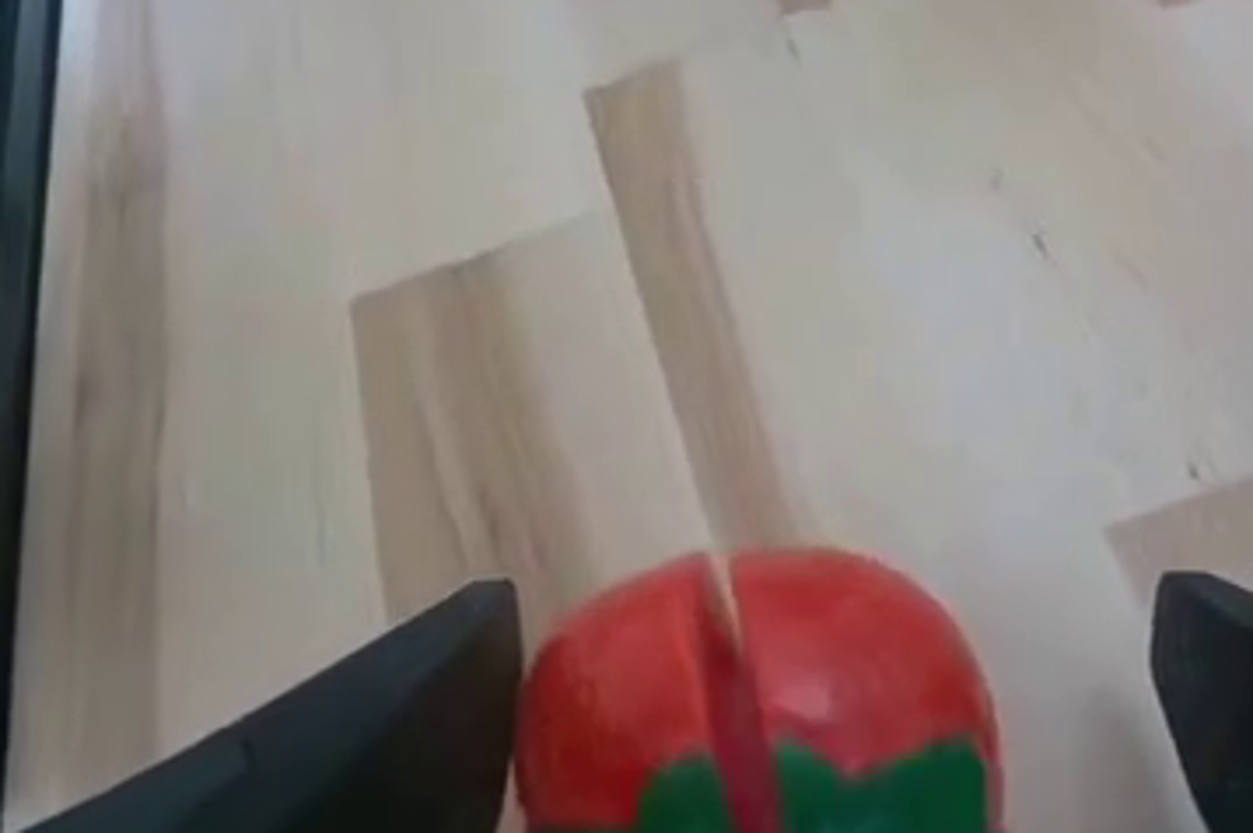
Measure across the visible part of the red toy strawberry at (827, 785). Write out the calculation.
Physical size ≈ 4.1 cm
Edges: (525, 813), (999, 770)
Size in pixels = sqrt((999 - 525)^2 + (813 - 770)^2) = 476 px
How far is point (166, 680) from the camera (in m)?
0.148
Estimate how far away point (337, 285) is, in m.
0.177
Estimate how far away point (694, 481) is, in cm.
14.7
